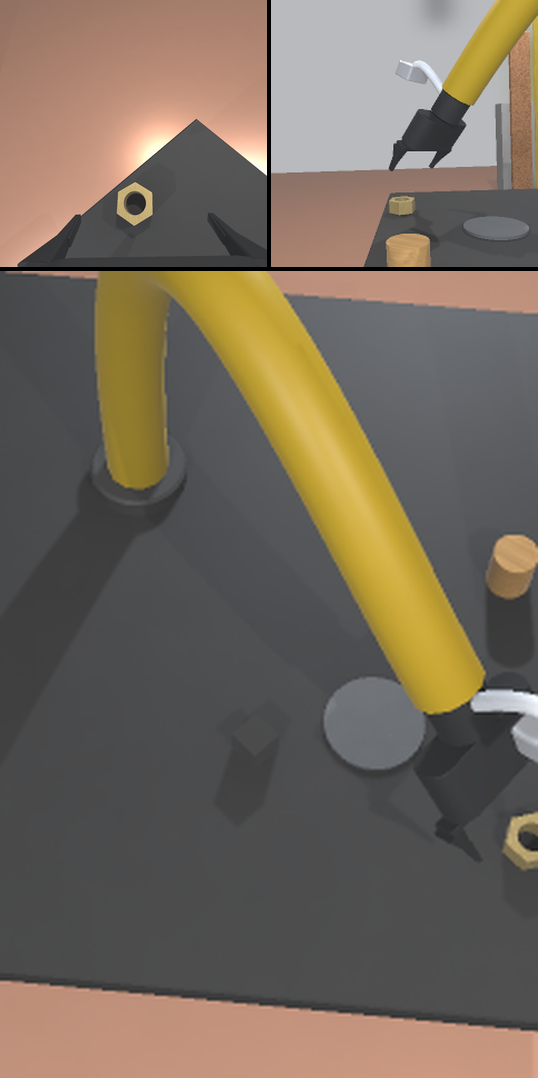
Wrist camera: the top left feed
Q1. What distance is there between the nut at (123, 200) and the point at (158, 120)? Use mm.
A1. Best guess: 789 millimeters.

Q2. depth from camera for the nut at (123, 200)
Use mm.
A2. It's 183 millimeters away.

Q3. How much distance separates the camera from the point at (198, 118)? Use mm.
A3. Estimated at 928 millimeters.

